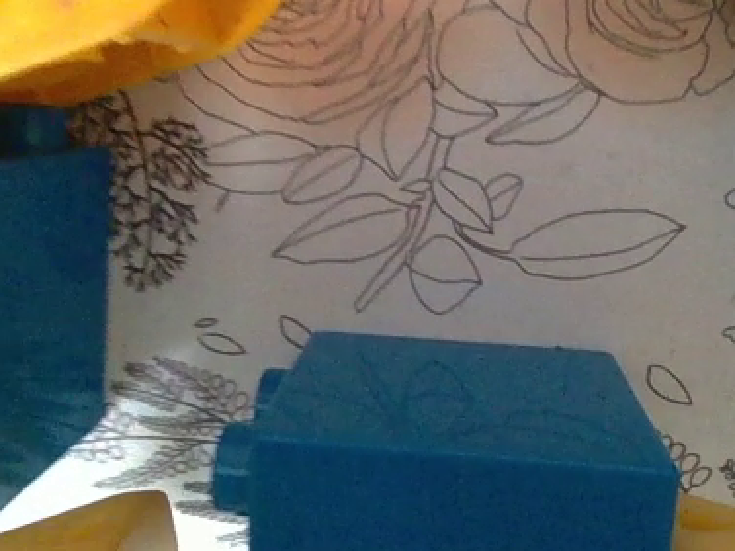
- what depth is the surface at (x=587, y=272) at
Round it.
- around 9 centimeters
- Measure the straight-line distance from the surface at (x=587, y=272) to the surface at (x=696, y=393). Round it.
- around 2 centimeters
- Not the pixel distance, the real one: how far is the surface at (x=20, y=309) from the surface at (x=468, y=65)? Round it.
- around 6 centimeters
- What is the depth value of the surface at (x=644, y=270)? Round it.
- around 9 centimeters
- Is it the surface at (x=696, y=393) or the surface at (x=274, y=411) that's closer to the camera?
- the surface at (x=274, y=411)
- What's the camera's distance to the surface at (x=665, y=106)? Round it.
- around 9 centimeters
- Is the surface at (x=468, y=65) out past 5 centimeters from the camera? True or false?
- true
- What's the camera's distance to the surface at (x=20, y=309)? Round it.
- around 8 centimeters
